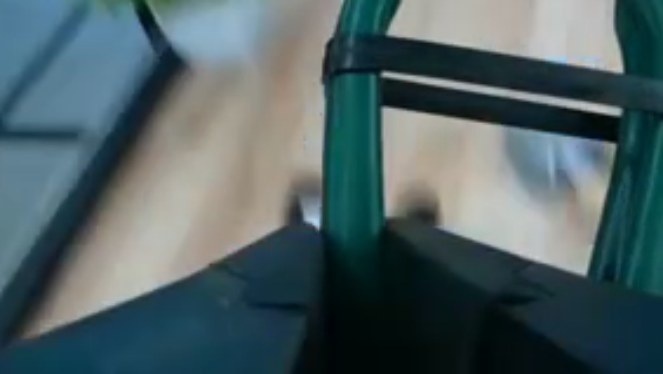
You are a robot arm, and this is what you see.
* **camera depth of point (389, 328):** 97 mm.
* **point-to-point distance point (367, 135)–point (276, 102):** 407 mm.
* **camera-to-point (240, 306) distance:** 68 mm.
* **farther item, point (367, 135) vs point (130, 147):** Point (130, 147).
